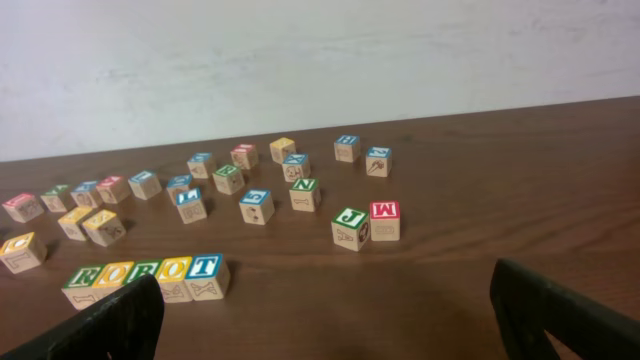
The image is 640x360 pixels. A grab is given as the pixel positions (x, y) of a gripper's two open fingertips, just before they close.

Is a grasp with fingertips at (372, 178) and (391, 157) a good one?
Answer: Yes

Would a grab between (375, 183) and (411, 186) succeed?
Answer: No

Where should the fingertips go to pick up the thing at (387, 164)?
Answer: [[359, 169], [397, 164]]

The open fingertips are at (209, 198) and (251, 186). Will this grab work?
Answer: No

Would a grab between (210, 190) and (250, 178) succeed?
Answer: Yes

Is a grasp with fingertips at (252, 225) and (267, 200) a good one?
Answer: Yes

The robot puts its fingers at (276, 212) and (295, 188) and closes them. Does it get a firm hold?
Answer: No

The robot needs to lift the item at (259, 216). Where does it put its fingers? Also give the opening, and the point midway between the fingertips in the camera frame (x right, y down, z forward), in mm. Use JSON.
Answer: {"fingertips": [[238, 212], [274, 220]], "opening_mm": 55, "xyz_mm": [-74, 46, 397]}

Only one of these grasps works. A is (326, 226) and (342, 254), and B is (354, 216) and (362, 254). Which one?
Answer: B

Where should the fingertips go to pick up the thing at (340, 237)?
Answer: [[327, 235], [407, 228]]

